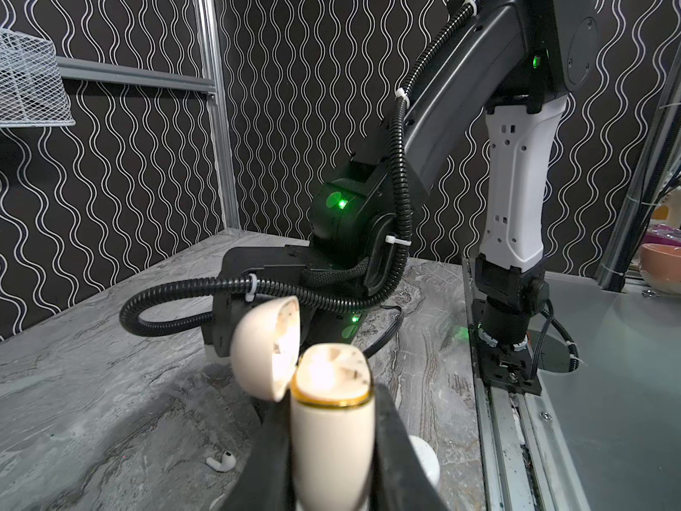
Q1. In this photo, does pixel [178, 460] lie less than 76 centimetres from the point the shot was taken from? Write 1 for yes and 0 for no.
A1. 1

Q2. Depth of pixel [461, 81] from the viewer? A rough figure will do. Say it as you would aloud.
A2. Twenty-three centimetres

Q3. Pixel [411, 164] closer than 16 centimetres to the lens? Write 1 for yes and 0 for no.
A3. 0

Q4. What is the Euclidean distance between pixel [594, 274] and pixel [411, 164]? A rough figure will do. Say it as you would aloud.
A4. Seventy centimetres

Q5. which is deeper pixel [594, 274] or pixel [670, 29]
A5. Pixel [594, 274]

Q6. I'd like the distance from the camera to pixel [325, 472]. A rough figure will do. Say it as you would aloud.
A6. Seven centimetres

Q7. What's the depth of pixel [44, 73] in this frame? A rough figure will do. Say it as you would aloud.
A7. Thirty-eight centimetres

